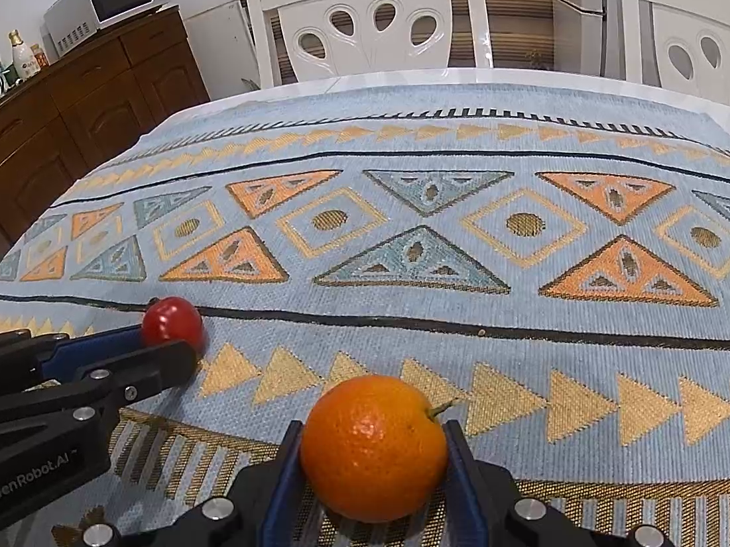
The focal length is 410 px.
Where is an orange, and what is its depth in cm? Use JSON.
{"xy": [372, 445], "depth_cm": 9.5}
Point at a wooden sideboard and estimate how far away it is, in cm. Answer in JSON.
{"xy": [81, 110], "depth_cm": 94.3}
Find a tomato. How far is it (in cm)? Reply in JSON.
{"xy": [170, 320], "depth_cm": 15.8}
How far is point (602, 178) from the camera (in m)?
0.19
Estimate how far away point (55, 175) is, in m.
0.92
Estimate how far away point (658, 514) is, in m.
0.10
